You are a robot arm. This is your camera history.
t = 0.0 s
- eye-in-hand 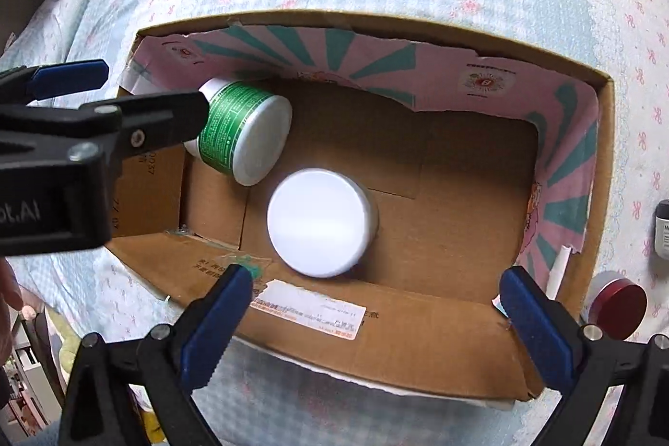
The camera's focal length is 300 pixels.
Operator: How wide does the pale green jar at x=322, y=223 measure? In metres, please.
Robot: 0.071 m.
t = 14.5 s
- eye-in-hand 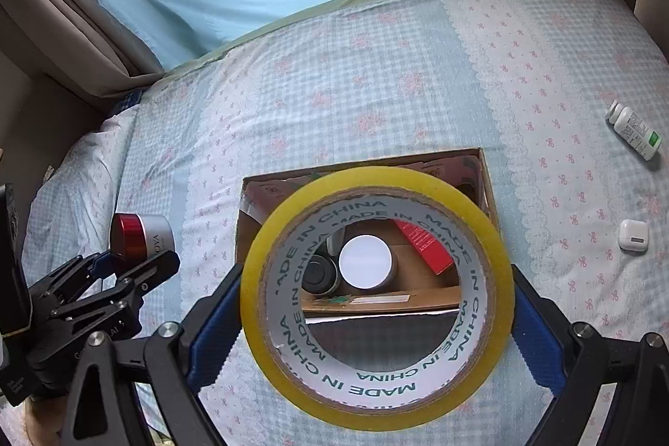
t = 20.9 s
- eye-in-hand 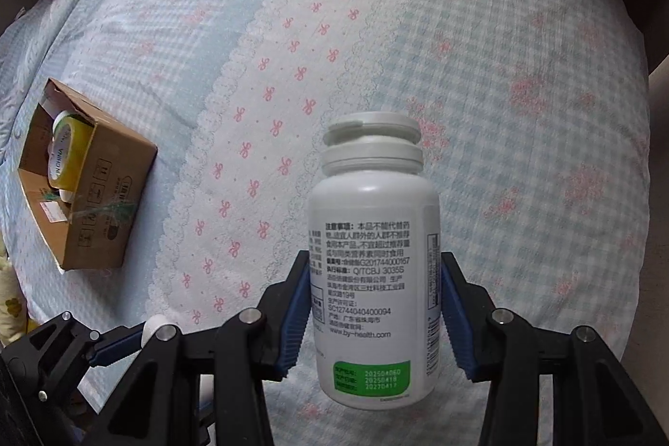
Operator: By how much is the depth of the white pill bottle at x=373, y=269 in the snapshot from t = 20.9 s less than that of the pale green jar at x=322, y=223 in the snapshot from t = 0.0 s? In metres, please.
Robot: 0.100 m.
